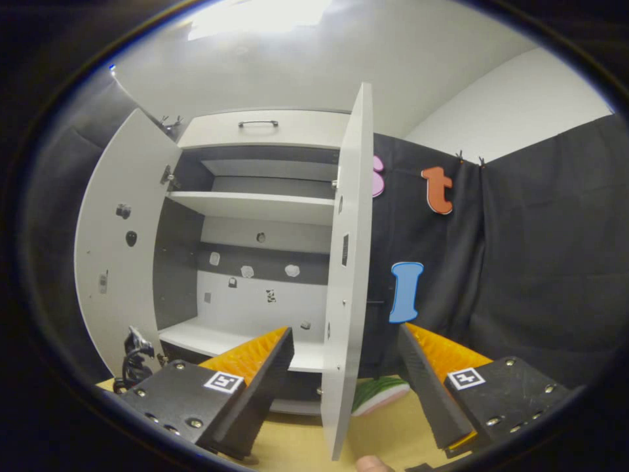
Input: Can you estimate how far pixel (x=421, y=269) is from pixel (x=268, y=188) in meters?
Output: roughly 0.728 m
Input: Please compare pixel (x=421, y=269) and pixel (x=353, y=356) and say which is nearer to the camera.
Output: pixel (x=353, y=356)
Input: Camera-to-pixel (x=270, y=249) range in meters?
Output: roughly 0.742 m
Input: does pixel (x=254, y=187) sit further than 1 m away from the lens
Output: no
